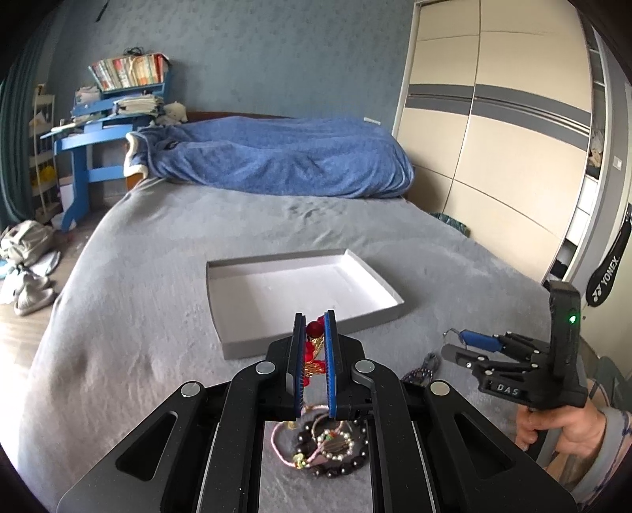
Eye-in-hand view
Question: What's the depth of the surface at (x=164, y=437) in this frame (centimetres)?
Answer: 4.3

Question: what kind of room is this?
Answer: A bedroom

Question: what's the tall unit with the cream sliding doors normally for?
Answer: Storing clothes and belongings

Question: How far does the surface at (x=296, y=158) lie from the point of view of this shot (centimetres)?
Answer: 103.2

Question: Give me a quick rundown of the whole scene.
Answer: A black two-jaw gripper is holding something red and gold over a bed with a grey cover, with a pile of beaded bracelets below and an open, shallow white box just beyond. On the right, a hand holds a second black gripper device with a dark beaded item near its tip. Behind the bed are a blue desk with books, a folded-up blue blanket and a cream wardrobe with sliding doors.

Question: In terms of distance to the camera, which is greater: the surface at (x=354, y=231) or the grey bedspread at pixel (x=130, y=300)?
Answer: surface at (x=354, y=231)

Question: Could you check if the surface at (x=232, y=246) is closer to the camera than 100 centimeters?
Answer: yes

